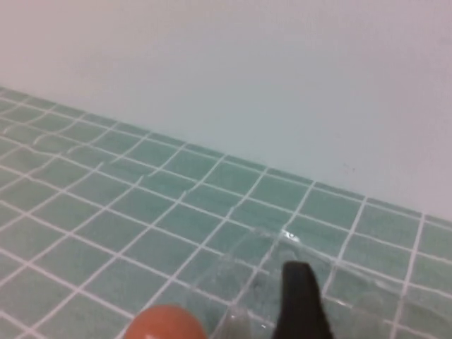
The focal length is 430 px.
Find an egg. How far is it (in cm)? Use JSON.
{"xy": [166, 323], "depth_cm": 21.1}
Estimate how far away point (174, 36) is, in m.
0.383
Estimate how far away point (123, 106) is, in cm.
46.9
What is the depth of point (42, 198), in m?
0.370
